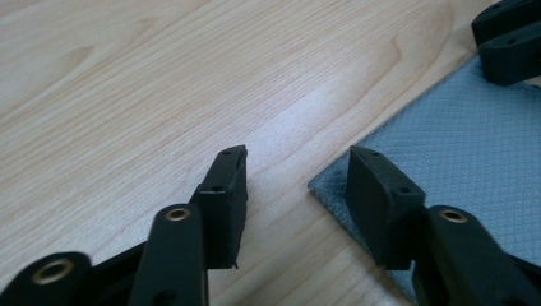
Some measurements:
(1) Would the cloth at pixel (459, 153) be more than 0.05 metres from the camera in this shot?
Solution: Yes.
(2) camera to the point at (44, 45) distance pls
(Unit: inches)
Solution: Roughly 5.6 inches.
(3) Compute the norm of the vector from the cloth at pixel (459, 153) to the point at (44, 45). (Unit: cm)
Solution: Roughly 21.0 centimetres.
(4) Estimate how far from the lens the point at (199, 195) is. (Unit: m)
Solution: Roughly 0.070 metres.
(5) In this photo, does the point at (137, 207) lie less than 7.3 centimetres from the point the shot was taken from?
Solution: No.
